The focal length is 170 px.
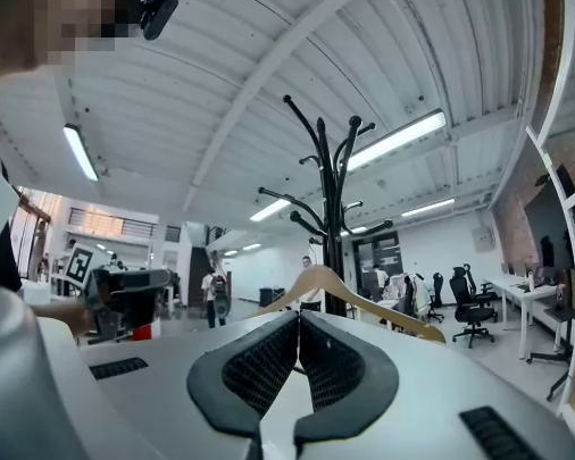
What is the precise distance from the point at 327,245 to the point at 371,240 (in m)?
5.476

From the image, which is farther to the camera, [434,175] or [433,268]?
[433,268]

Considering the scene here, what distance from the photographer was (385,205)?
3970 mm

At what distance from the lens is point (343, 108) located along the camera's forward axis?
153.6 cm

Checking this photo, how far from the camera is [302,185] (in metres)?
3.137

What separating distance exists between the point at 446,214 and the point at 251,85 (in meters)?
5.403

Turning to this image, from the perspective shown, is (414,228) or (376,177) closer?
(376,177)

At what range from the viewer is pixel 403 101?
131.8 centimetres

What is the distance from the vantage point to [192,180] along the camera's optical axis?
2.831m

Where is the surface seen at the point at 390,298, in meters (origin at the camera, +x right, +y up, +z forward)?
(1.923, -1.291, 2.783)

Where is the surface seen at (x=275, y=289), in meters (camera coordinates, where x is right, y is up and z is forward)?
(-0.378, -1.841, 5.159)

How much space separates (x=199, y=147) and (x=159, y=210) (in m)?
2.430

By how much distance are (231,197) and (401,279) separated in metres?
3.865

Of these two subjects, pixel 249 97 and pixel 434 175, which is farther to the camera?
pixel 434 175

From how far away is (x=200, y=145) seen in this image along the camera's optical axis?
6.734 ft

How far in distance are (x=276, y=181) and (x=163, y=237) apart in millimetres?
2879

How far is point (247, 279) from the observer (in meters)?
5.995

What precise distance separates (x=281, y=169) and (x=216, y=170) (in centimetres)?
106.6

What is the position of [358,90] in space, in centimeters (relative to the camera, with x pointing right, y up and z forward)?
(67.5, 136.3, 130.6)

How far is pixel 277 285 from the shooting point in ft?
16.863

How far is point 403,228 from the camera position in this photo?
477.1cm

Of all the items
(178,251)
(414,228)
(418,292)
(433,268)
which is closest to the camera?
(418,292)

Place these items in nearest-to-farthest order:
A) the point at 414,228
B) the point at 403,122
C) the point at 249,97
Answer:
the point at 249,97 < the point at 403,122 < the point at 414,228
